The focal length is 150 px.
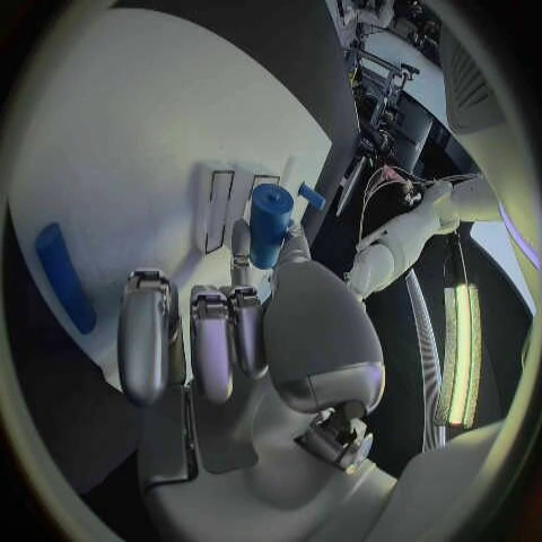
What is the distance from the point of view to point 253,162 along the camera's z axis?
122 millimetres

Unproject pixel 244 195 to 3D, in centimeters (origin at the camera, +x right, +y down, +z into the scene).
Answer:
(-1.9, -4.8, 11.8)

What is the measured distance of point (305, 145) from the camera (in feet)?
0.58

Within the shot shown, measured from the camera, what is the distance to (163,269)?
3.90 inches

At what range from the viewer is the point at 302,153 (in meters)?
0.18

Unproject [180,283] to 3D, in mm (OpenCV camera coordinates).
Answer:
(-78, 10, 122)

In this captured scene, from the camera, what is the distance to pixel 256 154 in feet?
0.39

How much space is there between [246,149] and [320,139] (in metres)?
0.17

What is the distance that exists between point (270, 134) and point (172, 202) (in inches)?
3.88

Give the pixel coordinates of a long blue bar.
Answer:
(67, 290)

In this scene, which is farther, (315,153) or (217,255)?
(315,153)

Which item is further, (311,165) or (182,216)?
(311,165)

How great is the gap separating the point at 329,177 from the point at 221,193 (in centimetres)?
36.9

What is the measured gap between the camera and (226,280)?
0.19 meters

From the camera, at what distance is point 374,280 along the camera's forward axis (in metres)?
0.29

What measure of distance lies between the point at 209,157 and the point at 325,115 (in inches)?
8.07

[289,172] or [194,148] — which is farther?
[289,172]

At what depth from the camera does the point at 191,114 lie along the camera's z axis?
0.202 ft

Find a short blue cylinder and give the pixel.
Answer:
[271,221]
